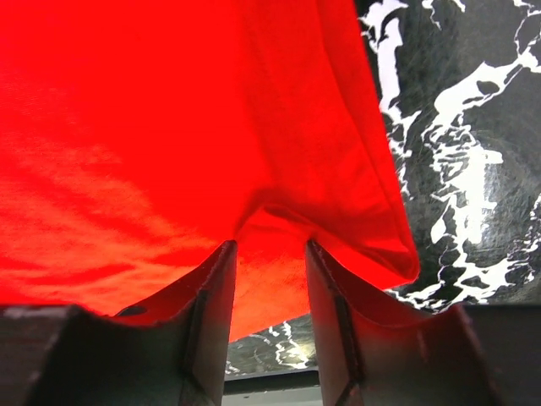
Prompt: What's the camera's distance to the spot at pixel (47, 214)? Roughly is fine. Say it as you would aloud.
Response: One hundred fifty millimetres.

Prompt: Estimate the camera's range to the spot at pixel (498, 259). Roughly is fine. Say it as you would aloud.
Response: One hundred sixty-seven millimetres.

Prompt: At what distance from the camera does the spot at pixel (218, 390) appear? Roughly is fine. Say it as you would aloud.
Response: One hundred two millimetres.

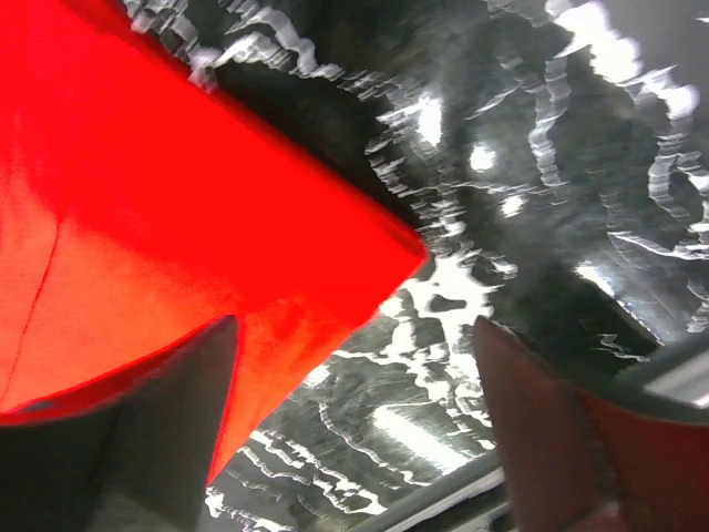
Prompt: What's the camera's distance to the spot at pixel (65, 288)? Roughly is fine. Say it as you would aloud.
Response: One hundred seventy-eight millimetres.

Prompt: Estimate the camera's range to the spot at pixel (9, 266). Roughly is fine. Say it as you would aloud.
Response: One hundred seventy-four millimetres.

Prompt: At what distance from the camera does the spot at pixel (681, 364) appear? Roughly is fine. Say it as you would aloud.
Response: One hundred ninety-six millimetres.

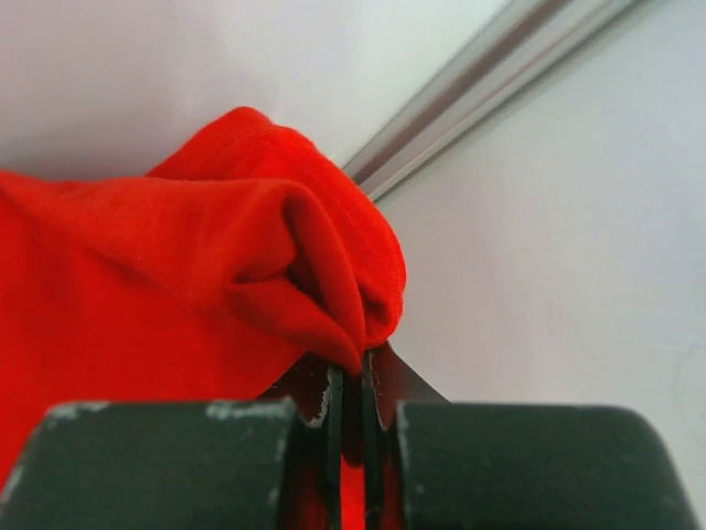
Prompt: What's the camera's distance to the spot at pixel (646, 114)? Roughly is fine. Say it as you would aloud.
Response: One hundred sixty-six millimetres.

Prompt: Estimate the camera's range to the spot at pixel (646, 56). Roughly is fine. Say it as you would aloud.
Response: One hundred sixty-two millimetres.

Prompt: At what distance from the camera does the spot at pixel (328, 328) appear? Roughly is fine. Say it as you would aloud.
Response: One hundred three millimetres.

